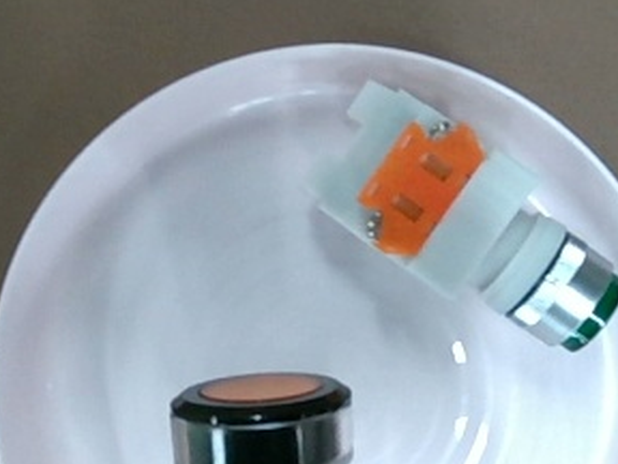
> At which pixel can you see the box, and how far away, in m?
no box in view
> Need depth of the spot at pixel x=20, y=192 from the camera. Use m.
0.240 m
> From where this photo was taken, how far away is the plate at x=146, y=271? Use m.
0.233 m
> how far is the switch at x=262, y=460 from the spot at pixel x=91, y=177 in real life
Use m.
0.107 m
